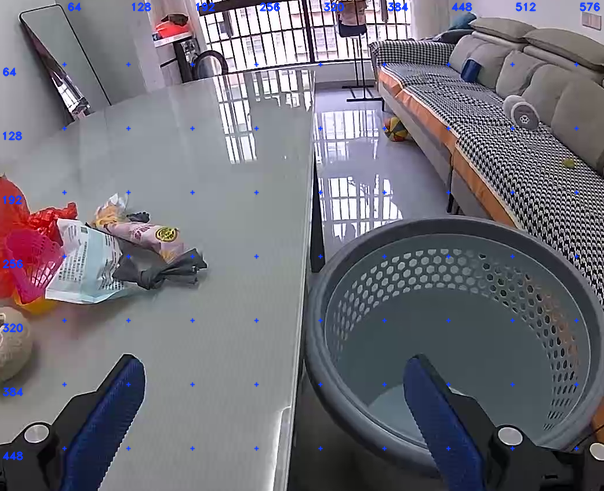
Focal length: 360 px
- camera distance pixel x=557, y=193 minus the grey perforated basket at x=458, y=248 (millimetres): 469
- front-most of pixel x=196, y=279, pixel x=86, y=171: pixel x=196, y=279
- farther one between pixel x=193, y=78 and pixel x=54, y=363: pixel x=193, y=78
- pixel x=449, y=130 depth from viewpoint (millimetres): 1268
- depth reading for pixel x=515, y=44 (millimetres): 1661
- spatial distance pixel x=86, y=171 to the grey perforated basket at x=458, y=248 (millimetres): 591
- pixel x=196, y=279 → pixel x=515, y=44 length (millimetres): 2372
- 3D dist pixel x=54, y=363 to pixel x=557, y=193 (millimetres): 1138
